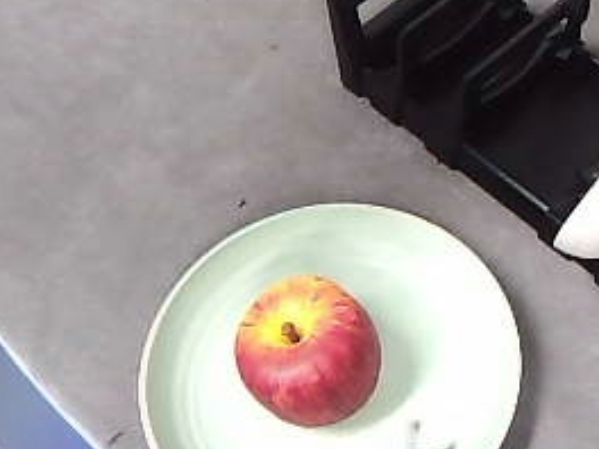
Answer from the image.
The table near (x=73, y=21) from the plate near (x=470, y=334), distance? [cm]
~36.6 cm
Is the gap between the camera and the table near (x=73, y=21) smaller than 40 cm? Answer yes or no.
No
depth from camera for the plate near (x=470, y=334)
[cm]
~54.2 cm
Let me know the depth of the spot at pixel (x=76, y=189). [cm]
~65.0 cm
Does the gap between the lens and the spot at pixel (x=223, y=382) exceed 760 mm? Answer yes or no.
No
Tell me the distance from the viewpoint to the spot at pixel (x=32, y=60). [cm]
~71.5 cm
